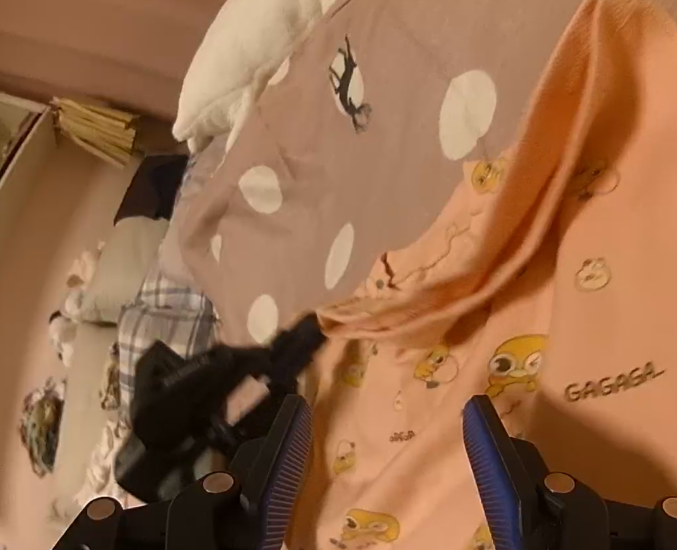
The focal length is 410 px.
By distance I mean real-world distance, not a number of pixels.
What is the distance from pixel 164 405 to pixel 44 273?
63.32 inches

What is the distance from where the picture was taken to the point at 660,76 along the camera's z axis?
0.354 ft

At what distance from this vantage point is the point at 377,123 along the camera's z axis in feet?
1.225

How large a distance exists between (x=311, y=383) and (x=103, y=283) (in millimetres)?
1236

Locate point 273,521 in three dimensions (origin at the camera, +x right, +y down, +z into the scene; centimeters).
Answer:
(-1.5, 5.1, 7.4)

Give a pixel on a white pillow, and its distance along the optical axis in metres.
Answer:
[281,23], 0.503 metres

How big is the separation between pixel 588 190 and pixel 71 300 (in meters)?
1.646

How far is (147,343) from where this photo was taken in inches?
38.09

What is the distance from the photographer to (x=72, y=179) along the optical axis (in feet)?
4.993

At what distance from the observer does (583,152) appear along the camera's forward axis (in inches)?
5.49

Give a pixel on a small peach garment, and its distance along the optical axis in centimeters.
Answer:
(642,324), 10.1 centimeters

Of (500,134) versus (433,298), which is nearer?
(433,298)

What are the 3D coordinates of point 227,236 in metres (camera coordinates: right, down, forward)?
(-0.173, -0.061, 0.621)

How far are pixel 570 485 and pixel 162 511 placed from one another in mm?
88

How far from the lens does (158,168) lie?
1.452 meters

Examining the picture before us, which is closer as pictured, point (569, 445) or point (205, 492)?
point (205, 492)

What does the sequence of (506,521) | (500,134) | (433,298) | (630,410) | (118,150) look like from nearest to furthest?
(506,521), (630,410), (433,298), (500,134), (118,150)

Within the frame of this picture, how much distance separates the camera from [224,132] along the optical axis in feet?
2.239

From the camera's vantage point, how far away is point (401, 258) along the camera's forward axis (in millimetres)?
291
